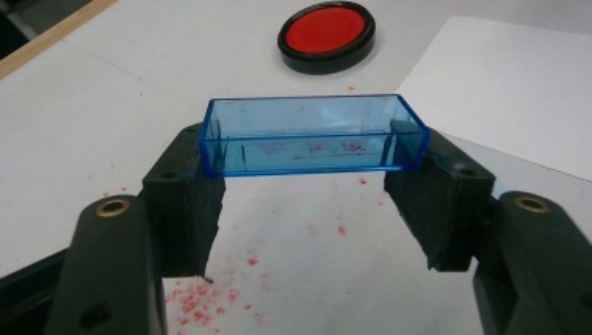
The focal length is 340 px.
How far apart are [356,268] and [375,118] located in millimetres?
88

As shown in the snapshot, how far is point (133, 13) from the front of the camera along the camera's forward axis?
1.151ft

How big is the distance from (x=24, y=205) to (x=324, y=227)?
19.8cm

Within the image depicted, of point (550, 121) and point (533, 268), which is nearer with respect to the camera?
point (533, 268)

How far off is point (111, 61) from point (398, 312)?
307 mm

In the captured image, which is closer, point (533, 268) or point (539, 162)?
point (533, 268)

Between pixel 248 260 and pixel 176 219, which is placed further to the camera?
pixel 248 260

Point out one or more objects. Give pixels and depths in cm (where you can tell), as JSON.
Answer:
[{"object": "paper", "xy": [520, 91], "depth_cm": 19.2}, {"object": "cap", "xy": [315, 136]}]

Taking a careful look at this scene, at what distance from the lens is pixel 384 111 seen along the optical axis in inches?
3.43

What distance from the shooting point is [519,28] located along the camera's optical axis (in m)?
0.22

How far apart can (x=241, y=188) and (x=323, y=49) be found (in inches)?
4.37

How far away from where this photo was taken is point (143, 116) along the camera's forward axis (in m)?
0.25

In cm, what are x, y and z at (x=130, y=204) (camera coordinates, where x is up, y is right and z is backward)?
(-0.8, -3.6, -7.3)

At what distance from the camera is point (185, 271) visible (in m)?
0.08

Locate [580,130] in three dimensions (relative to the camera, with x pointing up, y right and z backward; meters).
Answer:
(0.018, 0.141, -0.170)

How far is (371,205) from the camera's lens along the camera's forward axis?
6.65 inches

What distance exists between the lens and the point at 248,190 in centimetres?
18.9

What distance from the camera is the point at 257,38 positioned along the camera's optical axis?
0.28 metres
